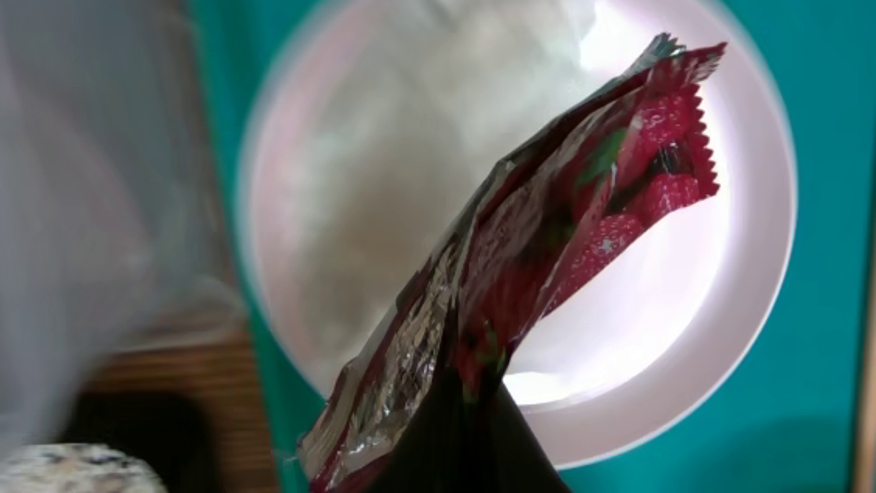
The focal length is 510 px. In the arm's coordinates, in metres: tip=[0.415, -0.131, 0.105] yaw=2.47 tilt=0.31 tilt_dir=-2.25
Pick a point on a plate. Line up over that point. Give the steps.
Plate: pixel (636, 350)
Where the gripper would land: (468, 259)
Error right in the picture ≈ 0.068 m
Error up in the picture ≈ -0.037 m
Picture right, in the arm's axes = (cos(yaw), sin(yaw)) = (cos(2.47), sin(2.47)) = (-0.783, 0.622)
Picture up, in the arm's axes = (-sin(yaw), cos(yaw)) = (-0.622, -0.783)
Move = error right × picture right + error up × picture up = 0.068 × (-0.783, 0.622) + (-0.037) × (-0.622, -0.783) = (-0.030, 0.071) m
Target = tip + move = (0.415, -0.131) + (-0.030, 0.071) = (0.385, -0.060) m
Distance to move = √((-0.030)² + 0.071²) = 0.077 m
Lined up before the move (within 0.02 m)? 0.077 ≥ 0.02, so no
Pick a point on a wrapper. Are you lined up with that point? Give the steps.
Wrapper: pixel (615, 167)
Where the gripper would land: (468, 259)
Error right in the picture ≈ 0.027 m
Error up in the picture ≈ 0.042 m
Picture right, in the arm's axes = (cos(yaw), sin(yaw)) = (cos(2.47), sin(2.47)) = (-0.783, 0.622)
Picture up, in the arm's axes = (-sin(yaw), cos(yaw)) = (-0.622, -0.783)
Move = error right × picture right + error up × picture up = 0.027 × (-0.783, 0.622) + 0.042 × (-0.622, -0.783) = (-0.047, -0.016) m
Target = tip + move = (0.415, -0.131) + (-0.047, -0.016) = (0.368, -0.147) m
Distance to move = √((-0.047)² + (-0.016)²) = 0.050 m
Lined up (within 0.02 m)? 0.050 ≥ 0.02, so no
